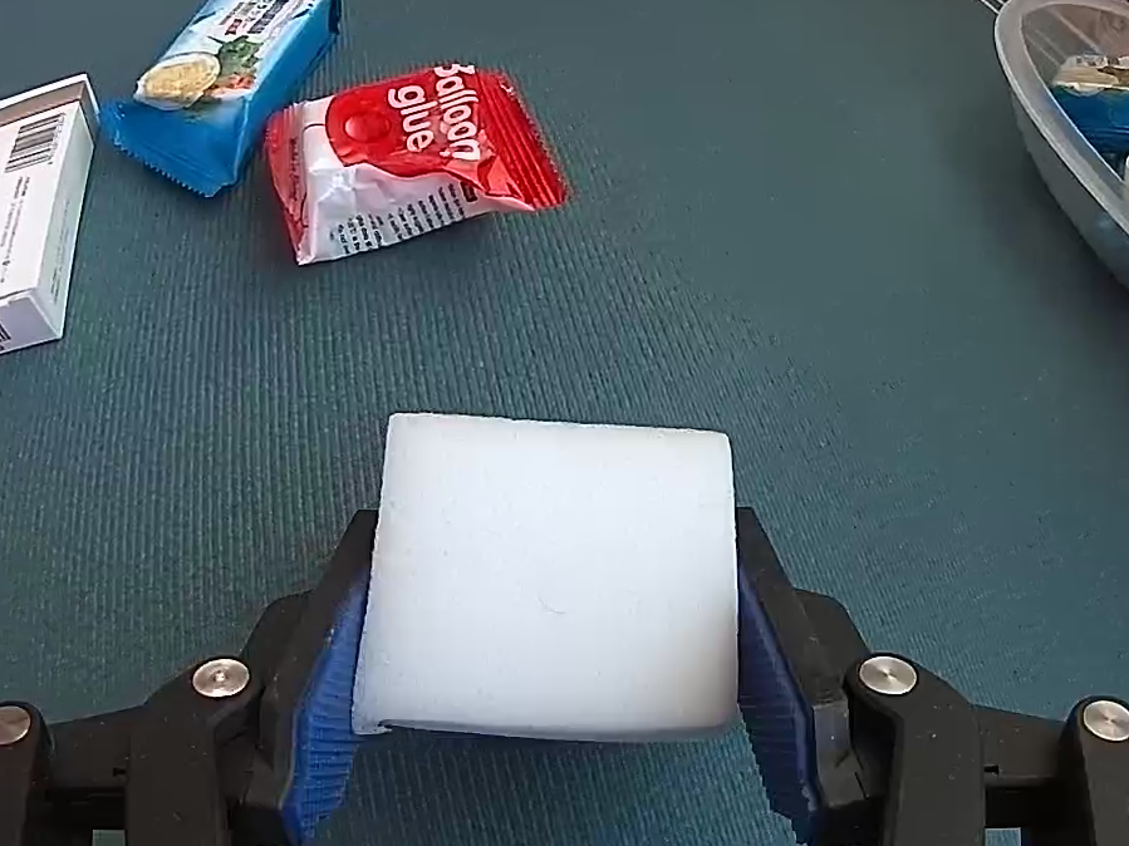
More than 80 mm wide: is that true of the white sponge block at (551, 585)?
no
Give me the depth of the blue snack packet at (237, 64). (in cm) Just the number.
21.3
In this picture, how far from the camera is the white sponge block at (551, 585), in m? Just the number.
0.097
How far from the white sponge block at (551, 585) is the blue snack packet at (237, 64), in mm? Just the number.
189
